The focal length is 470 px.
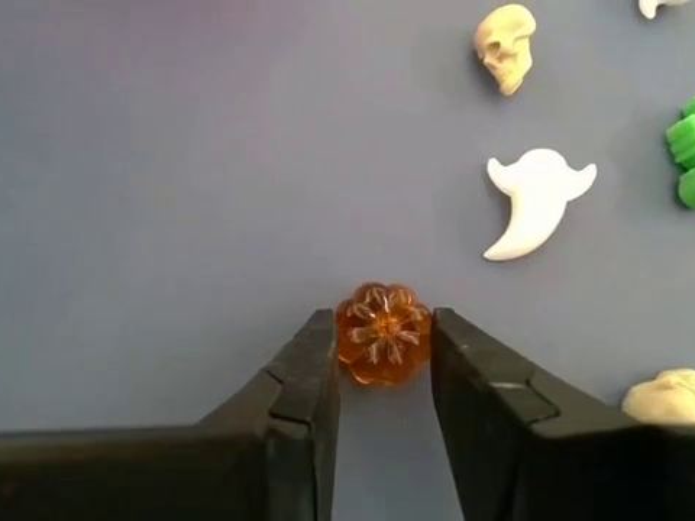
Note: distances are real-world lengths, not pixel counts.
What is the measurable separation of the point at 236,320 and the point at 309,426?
0.176 ft

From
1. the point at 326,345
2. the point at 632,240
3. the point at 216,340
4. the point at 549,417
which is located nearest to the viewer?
the point at 549,417

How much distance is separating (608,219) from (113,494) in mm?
136

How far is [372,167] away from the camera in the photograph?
0.125 meters

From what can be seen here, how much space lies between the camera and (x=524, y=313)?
0.399ft

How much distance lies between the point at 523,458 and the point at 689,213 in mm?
114

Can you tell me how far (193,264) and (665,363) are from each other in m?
0.123

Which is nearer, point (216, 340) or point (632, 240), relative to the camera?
point (216, 340)

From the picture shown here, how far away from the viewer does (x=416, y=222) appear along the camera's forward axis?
12.3 cm

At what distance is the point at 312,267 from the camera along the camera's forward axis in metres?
0.115

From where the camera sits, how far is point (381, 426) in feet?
0.358

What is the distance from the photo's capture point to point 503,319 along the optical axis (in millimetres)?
120

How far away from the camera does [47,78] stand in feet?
0.381

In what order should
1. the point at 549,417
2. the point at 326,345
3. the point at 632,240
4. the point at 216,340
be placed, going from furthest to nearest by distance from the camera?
the point at 632,240, the point at 216,340, the point at 326,345, the point at 549,417

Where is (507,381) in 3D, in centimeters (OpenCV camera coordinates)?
(2.4, 1.8, 7.1)

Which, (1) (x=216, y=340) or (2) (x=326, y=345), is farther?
(1) (x=216, y=340)

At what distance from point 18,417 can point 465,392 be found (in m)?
0.092

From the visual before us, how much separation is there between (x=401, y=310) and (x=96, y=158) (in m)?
0.082

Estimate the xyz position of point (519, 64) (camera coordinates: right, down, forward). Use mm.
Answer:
(46, -53, 128)

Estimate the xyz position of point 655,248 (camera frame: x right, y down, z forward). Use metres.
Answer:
(0.086, -0.003, 0.133)

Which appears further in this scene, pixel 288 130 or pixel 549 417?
pixel 288 130

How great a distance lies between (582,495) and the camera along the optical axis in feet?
0.164

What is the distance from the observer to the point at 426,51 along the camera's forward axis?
0.448ft
